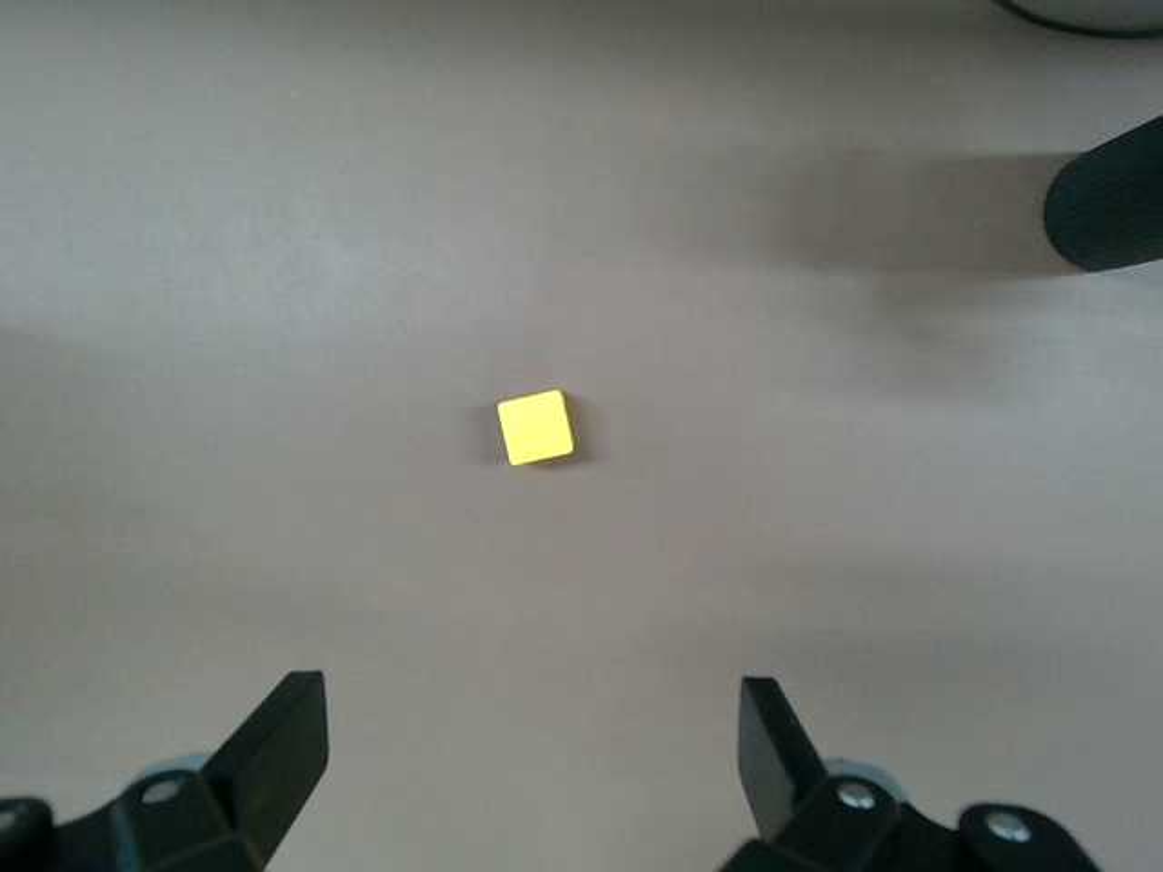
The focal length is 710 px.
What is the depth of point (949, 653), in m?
0.594
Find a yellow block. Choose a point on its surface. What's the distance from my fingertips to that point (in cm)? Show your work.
Where the fingertips would meet: at (539, 694), depth ≈ 16.4 cm
Yellow block: at (538, 429), depth ≈ 54.0 cm
Ahead = object depth - fingertip depth = 54.0 - 16.4 = 37.6 cm
Right of the fingertips ≈ -2.5 cm
Down from the fingertips ≈ -6.7 cm
Straight-line distance = √(ahead² + right² + down²) = √(37.6² + (-2.5)² + (-6.7)²) = 38.3 cm
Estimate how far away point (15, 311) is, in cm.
59.6
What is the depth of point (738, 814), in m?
0.613
